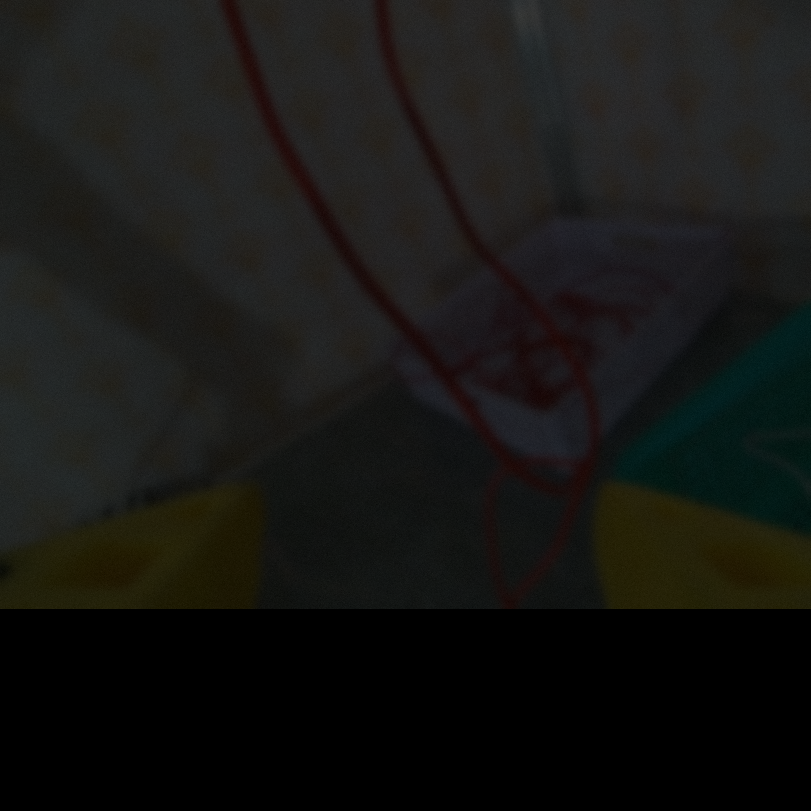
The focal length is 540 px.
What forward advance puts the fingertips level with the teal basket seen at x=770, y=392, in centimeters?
25.5
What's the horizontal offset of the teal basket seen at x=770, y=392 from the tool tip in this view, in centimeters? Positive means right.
+24.8
